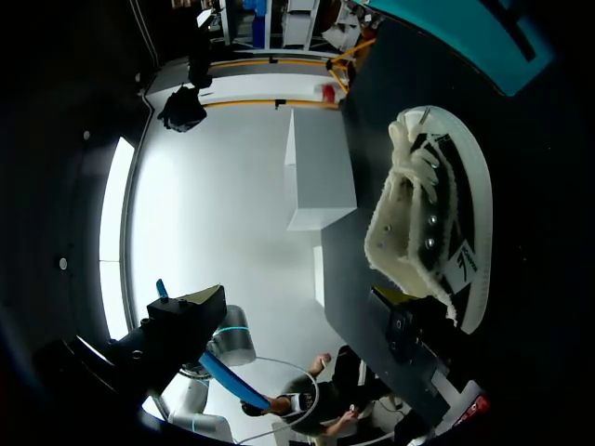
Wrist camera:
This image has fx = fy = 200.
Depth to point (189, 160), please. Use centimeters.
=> 168.2 cm
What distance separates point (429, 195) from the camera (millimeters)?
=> 127 mm
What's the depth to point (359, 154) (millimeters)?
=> 416 mm
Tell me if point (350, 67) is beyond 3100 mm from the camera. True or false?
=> False
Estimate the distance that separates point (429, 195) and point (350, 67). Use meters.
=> 2.231 m
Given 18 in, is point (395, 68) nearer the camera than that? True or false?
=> True
